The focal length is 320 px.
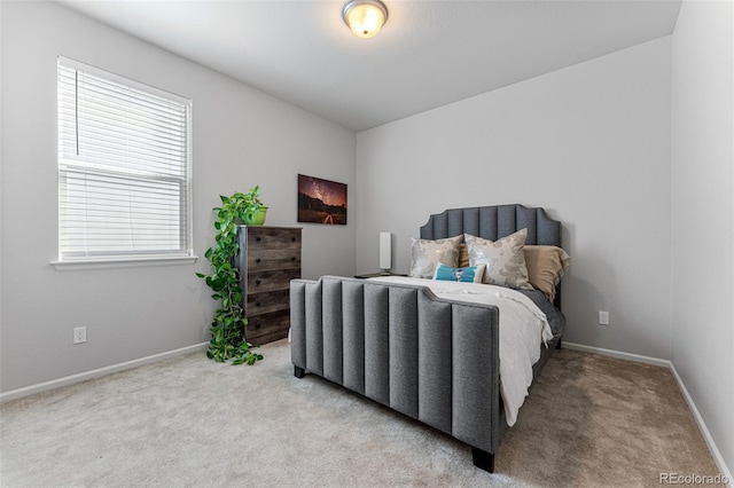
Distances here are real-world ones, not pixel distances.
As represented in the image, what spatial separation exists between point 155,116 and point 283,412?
2.60m

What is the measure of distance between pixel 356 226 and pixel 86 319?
10.4 feet

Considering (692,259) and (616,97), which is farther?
(616,97)

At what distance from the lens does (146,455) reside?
1478 mm

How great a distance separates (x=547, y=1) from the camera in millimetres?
2109

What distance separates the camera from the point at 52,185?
7.09ft

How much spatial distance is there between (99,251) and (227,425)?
170 centimetres

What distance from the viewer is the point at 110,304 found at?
2410 mm

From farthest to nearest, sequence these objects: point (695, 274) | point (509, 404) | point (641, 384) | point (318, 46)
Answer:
point (318, 46) > point (641, 384) > point (695, 274) > point (509, 404)

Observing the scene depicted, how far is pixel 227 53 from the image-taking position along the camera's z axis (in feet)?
9.00

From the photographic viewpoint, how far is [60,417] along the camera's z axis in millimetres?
1798

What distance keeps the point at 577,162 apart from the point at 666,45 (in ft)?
3.34

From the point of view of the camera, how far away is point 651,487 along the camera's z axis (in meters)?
1.27

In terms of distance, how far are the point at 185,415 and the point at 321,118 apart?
358 cm

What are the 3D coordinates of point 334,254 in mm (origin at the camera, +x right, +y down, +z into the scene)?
(-455, 152, 4391)

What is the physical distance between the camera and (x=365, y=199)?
4.58m

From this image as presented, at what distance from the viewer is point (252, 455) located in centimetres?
147

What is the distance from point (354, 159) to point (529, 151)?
2.39 m

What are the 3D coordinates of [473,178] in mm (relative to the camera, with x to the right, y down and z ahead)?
(1187, -738, 3533)

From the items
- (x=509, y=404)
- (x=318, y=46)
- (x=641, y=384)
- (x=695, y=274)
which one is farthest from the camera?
(x=318, y=46)

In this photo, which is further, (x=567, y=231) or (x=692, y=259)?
(x=567, y=231)

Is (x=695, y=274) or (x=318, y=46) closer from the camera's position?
(x=695, y=274)

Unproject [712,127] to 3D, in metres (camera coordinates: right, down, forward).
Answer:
(1.73, -0.58, 1.58)
